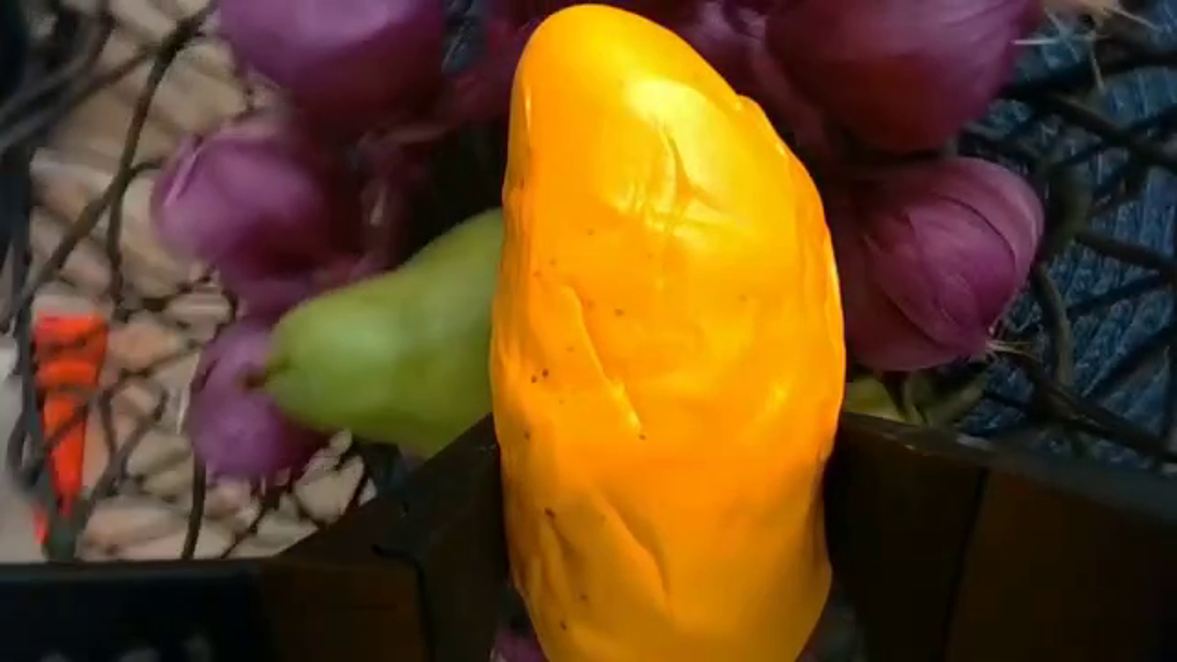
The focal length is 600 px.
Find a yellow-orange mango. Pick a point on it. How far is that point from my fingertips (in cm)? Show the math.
Where the fingertips would meet: at (657, 433), depth: about 10.9 cm
Yellow-orange mango: at (672, 331), depth: about 7.6 cm
Ahead = object depth - fingertip depth = 7.6 - 10.9 = -3.3 cm
Right of the fingertips: about -0.1 cm
Down from the fingertips: about -1.8 cm
Total distance = sqrt(ahead^2 + right^2 + down^2) = sqrt((-3.3)^2 + (-0.1)^2 + (-1.8)^2) = 3.8 cm
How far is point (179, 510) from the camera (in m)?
0.32
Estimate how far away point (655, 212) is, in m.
0.07
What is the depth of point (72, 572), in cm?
3.3
